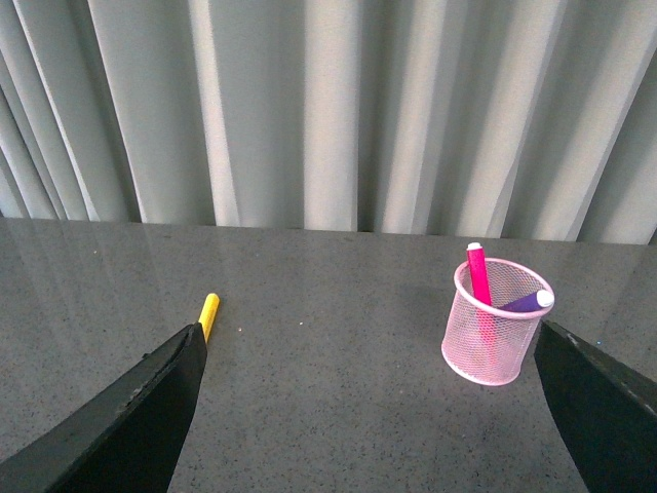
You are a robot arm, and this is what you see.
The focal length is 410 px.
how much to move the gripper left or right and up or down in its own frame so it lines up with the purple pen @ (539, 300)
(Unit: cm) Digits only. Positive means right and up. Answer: [18.4, -15.5]
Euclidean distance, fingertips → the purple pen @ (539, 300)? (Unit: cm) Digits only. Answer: 32.8
